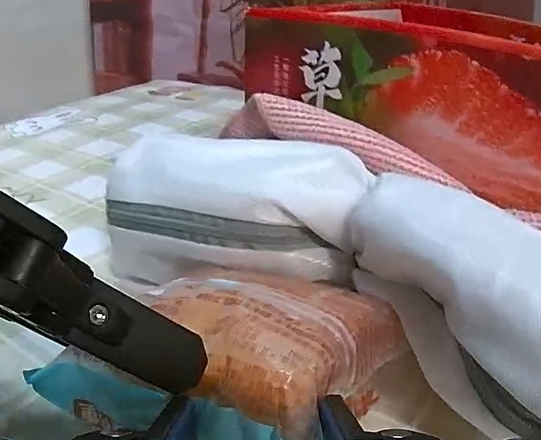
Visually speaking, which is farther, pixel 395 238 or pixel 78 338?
pixel 395 238

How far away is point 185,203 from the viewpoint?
0.26 m

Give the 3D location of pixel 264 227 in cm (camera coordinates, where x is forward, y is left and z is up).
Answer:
(24.1, 0.3, -0.3)

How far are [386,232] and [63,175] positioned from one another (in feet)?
1.00

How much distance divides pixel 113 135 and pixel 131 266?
0.898ft

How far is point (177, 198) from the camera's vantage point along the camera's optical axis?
0.26 metres

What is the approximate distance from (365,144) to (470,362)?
0.13m

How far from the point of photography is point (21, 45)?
114.6 cm

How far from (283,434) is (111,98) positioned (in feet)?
1.98

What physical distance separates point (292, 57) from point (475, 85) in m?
0.11

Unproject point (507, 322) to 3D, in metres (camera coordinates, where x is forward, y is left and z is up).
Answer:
(0.163, -0.073, -0.031)

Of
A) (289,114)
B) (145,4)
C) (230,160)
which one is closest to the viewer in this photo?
(230,160)

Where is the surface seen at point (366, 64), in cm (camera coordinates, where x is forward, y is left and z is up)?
(30.5, -5.2, 8.6)

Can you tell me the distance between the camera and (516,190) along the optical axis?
27.4 centimetres

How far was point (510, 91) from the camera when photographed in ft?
0.85

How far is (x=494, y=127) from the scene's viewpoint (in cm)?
27.0

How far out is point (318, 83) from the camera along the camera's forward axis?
329mm

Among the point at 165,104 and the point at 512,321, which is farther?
the point at 165,104

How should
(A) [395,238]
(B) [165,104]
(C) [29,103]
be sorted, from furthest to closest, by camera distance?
(C) [29,103] → (B) [165,104] → (A) [395,238]

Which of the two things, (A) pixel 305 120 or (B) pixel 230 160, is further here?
(A) pixel 305 120

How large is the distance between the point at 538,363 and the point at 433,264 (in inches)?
1.94

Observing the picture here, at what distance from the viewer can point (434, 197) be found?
20.8cm

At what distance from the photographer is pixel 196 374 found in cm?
13.5
